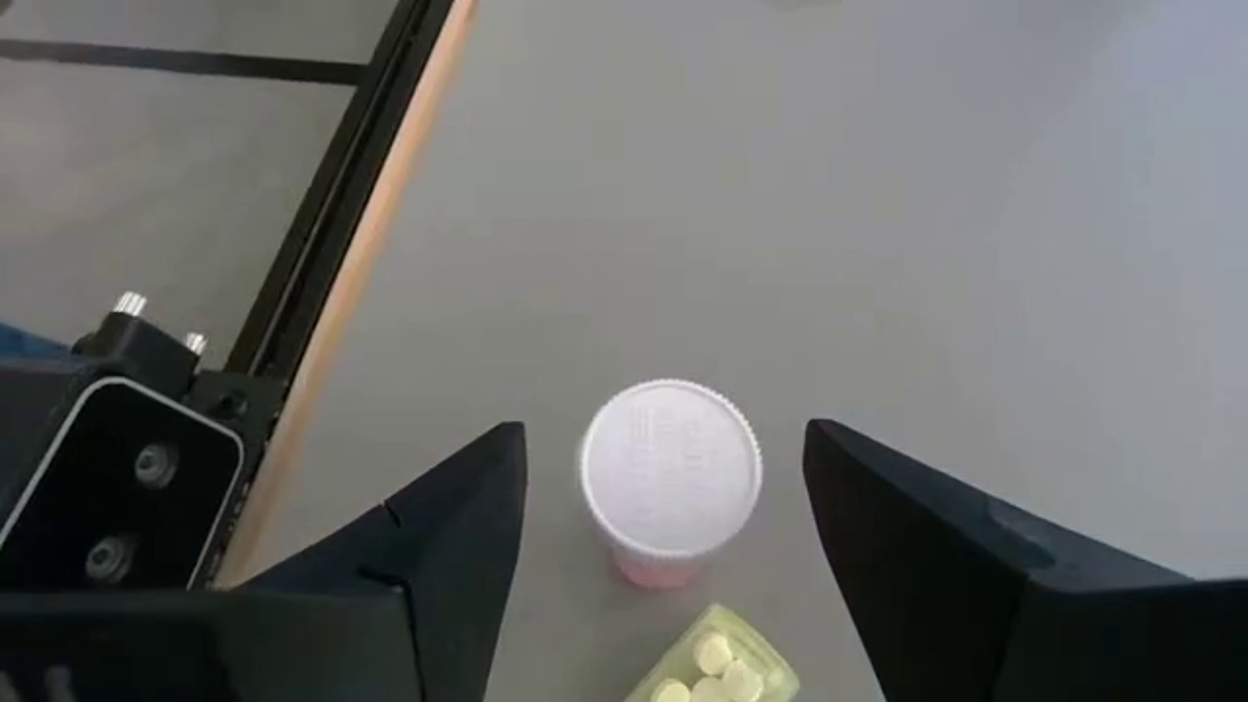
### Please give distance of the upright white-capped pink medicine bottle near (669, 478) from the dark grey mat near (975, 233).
0.140 metres

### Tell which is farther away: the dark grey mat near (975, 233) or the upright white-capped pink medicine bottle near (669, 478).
the dark grey mat

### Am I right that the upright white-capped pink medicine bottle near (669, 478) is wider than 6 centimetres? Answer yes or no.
no

